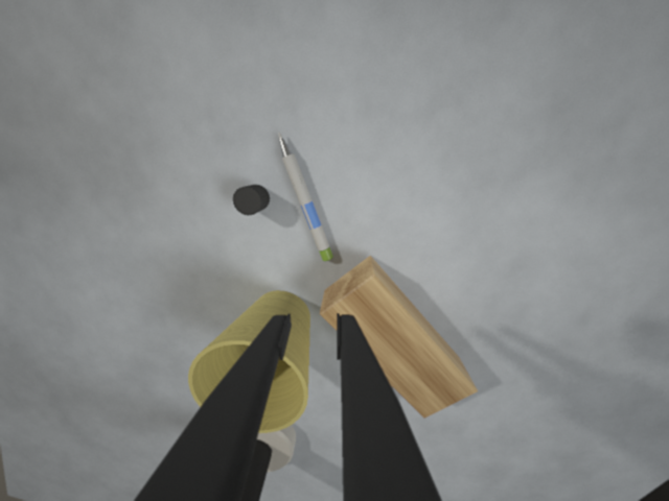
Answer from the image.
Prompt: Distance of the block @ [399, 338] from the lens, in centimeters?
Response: 20.9

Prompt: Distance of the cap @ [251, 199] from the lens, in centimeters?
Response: 19.9

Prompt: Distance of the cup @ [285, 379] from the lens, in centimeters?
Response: 22.2

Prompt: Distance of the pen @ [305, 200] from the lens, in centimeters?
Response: 20.9

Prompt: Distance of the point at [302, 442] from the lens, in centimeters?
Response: 32.4

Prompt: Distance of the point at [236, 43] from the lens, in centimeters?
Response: 18.5

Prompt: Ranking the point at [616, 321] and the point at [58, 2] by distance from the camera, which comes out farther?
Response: point at [616, 321]

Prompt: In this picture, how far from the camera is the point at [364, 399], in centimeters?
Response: 6.7

